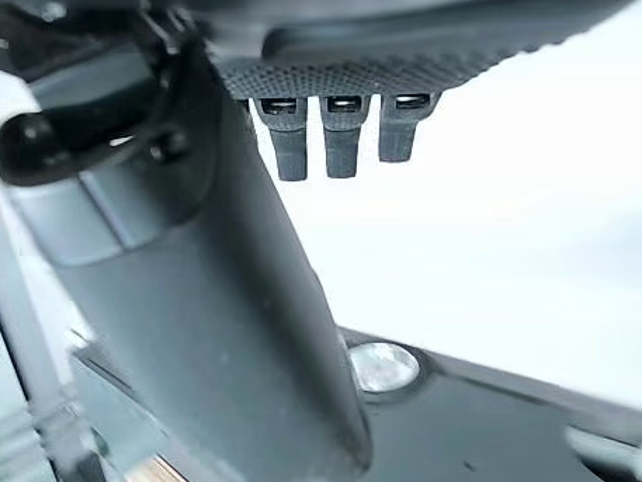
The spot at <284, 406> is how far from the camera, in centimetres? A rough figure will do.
Approximately 8cm.
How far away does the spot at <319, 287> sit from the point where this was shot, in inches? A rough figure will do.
Approximately 3in.
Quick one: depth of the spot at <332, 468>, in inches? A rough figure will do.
Approximately 4in.
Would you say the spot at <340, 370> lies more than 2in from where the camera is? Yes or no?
Yes.
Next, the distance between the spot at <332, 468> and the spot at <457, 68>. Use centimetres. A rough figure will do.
Approximately 9cm.
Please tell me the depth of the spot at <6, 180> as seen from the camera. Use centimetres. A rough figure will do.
Approximately 5cm.
